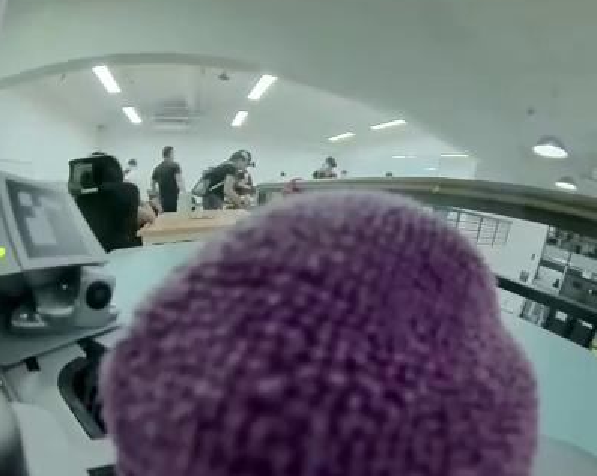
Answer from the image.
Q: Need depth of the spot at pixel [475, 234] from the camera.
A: 4.370 meters
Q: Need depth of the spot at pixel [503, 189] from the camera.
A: 0.389 meters
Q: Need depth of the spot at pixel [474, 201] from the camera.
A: 0.461 meters
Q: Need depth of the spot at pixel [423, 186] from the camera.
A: 0.599 meters
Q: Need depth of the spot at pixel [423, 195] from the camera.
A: 0.605 meters
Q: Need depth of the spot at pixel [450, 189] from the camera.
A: 0.520 meters
